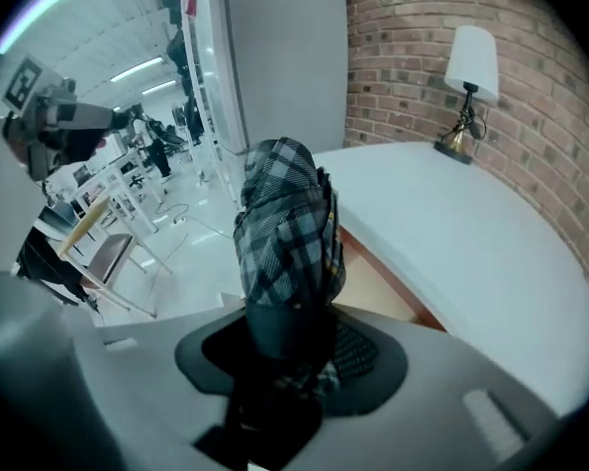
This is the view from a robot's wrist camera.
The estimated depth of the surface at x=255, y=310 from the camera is 7.8 centimeters.
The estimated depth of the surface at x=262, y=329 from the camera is 7.7 centimeters.
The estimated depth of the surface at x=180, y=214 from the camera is 134.8 centimeters.
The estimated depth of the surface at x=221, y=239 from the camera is 109.6 centimeters.
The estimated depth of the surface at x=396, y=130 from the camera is 46.4 centimeters.
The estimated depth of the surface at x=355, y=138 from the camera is 64.9 centimeters.
